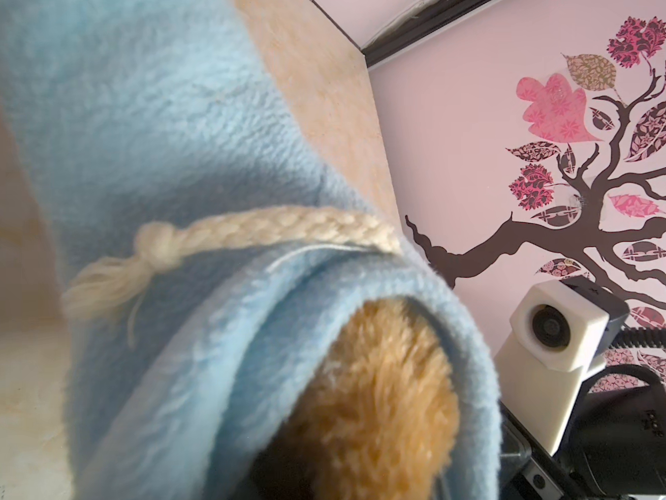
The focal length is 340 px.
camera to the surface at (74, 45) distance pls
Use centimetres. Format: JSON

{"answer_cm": 7.8}

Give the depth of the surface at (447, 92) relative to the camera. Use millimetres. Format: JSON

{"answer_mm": 742}

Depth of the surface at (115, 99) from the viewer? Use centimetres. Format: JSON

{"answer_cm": 7.9}

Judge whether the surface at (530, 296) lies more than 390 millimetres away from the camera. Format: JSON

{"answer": false}

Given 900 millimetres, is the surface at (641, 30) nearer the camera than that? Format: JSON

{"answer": true}

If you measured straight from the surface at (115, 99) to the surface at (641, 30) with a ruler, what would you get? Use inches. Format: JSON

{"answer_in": 32.8}

